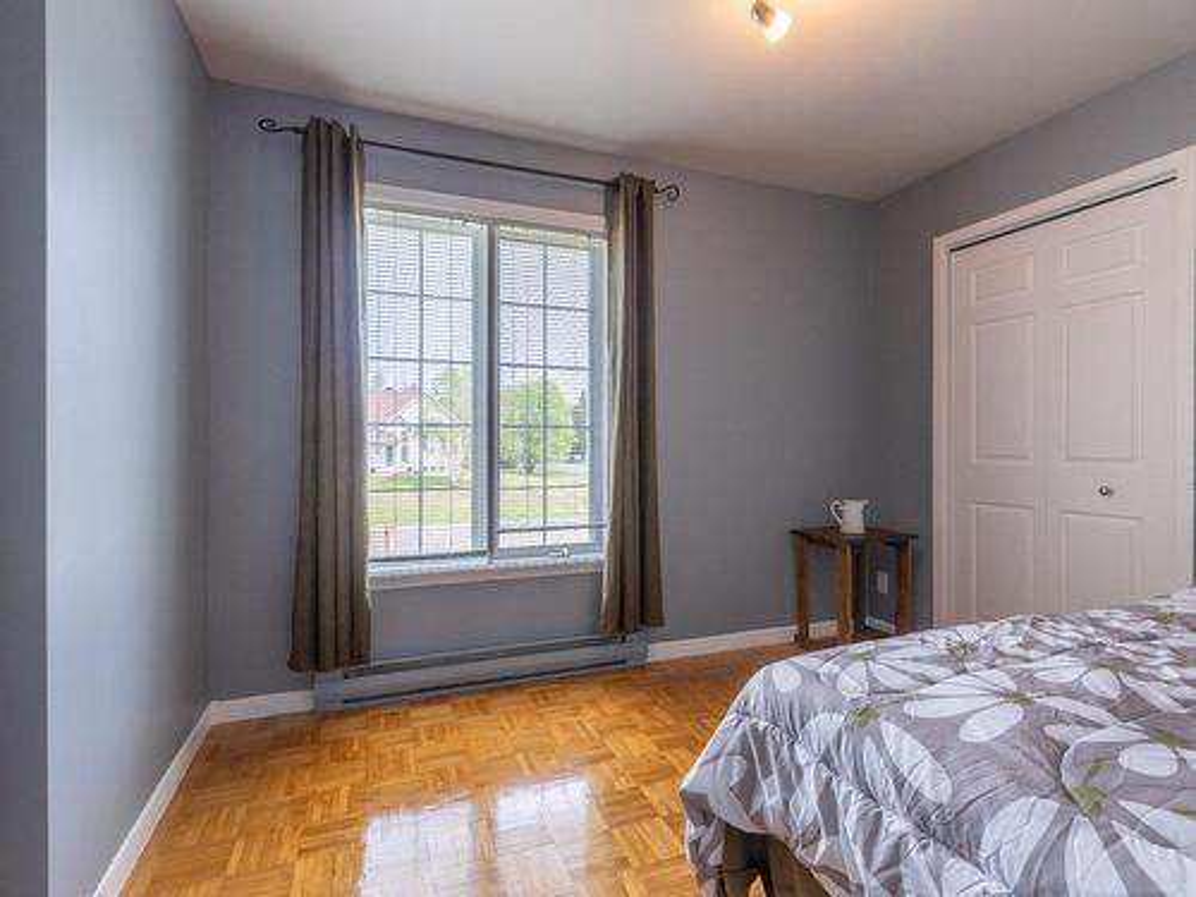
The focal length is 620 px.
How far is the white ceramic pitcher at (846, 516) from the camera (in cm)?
320.9
